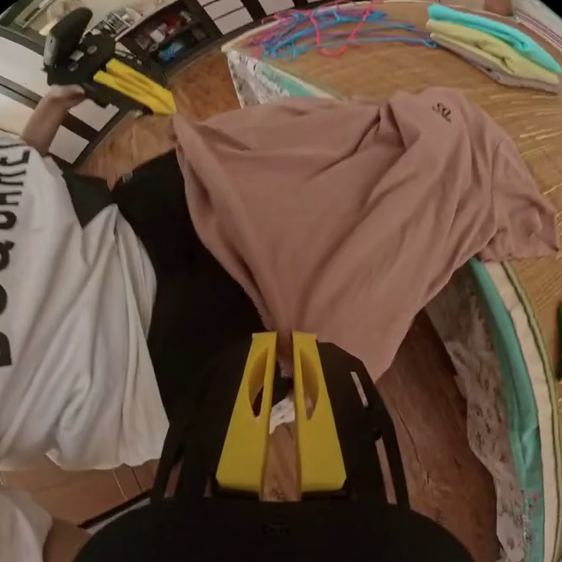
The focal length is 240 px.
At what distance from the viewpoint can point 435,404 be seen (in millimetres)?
591

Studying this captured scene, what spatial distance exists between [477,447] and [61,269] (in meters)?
0.692

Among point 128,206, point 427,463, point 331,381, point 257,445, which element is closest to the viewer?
point 257,445

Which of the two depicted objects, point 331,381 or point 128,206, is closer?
point 331,381

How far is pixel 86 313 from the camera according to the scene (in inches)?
6.29

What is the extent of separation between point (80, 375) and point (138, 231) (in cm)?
17.5

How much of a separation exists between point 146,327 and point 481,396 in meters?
0.516

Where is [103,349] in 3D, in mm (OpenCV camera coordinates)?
(-152, 50, 165)

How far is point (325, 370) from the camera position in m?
0.087

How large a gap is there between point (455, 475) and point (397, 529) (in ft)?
3.007

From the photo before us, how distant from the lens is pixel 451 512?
441 millimetres

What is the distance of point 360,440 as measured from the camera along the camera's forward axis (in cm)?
5.9

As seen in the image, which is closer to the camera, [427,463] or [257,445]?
[257,445]

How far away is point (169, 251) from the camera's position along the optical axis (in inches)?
10.02

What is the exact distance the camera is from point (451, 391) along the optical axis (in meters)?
0.590

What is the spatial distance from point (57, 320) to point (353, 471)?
0.222 m

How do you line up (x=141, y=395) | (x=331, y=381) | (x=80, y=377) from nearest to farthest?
(x=331, y=381) < (x=80, y=377) < (x=141, y=395)

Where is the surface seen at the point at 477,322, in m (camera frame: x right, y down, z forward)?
(0.282, 0.042, 0.275)

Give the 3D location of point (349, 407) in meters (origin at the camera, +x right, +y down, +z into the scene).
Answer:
(0.024, 0.041, 0.071)

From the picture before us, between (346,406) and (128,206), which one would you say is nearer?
(346,406)

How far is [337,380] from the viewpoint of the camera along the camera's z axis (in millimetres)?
83

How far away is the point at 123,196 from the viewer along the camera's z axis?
0.272 metres

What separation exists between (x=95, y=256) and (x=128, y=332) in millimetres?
79
